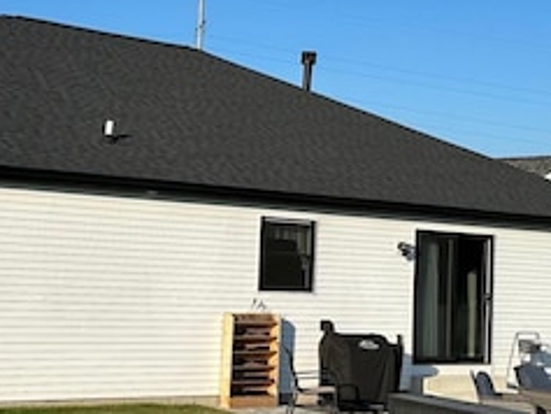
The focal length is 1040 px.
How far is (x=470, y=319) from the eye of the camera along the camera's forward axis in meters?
17.4

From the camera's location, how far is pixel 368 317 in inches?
614

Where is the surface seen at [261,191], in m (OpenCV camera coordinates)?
(-0.20, -0.21, 14.13)

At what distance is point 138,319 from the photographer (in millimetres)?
13213

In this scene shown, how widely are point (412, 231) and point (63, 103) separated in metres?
5.66

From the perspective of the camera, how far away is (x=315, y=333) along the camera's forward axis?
15010 millimetres

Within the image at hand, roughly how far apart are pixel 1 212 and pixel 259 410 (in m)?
4.42

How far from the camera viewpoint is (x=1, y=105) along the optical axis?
13568mm

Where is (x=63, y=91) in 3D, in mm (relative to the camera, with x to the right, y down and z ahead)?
(-3089, -1684, 14918)

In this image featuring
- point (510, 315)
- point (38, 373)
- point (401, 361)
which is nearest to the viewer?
point (38, 373)

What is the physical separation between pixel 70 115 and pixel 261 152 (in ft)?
9.91

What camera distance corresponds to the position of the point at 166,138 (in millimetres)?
14695

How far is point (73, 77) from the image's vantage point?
51.3ft

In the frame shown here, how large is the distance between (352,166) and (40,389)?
6.41 m

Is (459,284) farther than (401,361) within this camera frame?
Yes

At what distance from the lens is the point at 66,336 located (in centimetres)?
1260

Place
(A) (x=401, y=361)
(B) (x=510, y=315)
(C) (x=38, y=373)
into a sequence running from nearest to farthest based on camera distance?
(C) (x=38, y=373) → (A) (x=401, y=361) → (B) (x=510, y=315)

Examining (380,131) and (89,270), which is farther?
(380,131)

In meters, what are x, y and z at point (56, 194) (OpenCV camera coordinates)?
(-2.67, -0.15, 12.49)

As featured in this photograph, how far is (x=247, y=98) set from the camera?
1805 cm

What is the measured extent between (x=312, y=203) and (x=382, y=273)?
5.90ft

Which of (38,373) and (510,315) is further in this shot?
(510,315)

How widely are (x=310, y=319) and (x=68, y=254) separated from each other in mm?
3942
